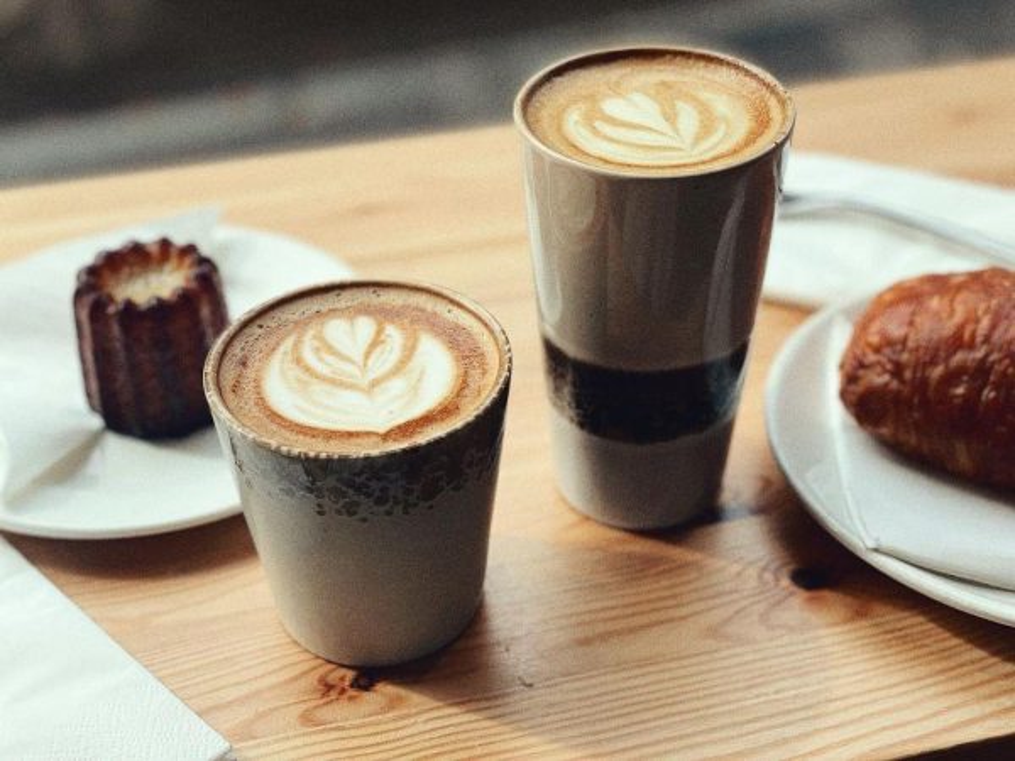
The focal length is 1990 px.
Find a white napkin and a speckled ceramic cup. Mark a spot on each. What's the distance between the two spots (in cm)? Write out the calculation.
White napkin: pixel (868, 239), depth ~ 67.2 cm
Speckled ceramic cup: pixel (371, 521), depth ~ 47.9 cm
Offset in the image plane ~ 17.5 cm
Depth offset = 67.2 - 47.9 = 19.3 cm
Distance = sqrt(offset in the image plane**2 + depth offset**2) = sqrt(17.5**2 + 19.3**2) = 26.1 cm
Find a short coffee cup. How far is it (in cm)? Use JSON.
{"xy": [364, 460], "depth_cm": 46.6}
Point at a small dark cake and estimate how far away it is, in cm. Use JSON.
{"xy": [148, 335], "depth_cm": 58.4}
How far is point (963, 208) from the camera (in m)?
0.684
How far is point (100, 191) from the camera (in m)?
0.711
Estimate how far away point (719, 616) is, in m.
0.530
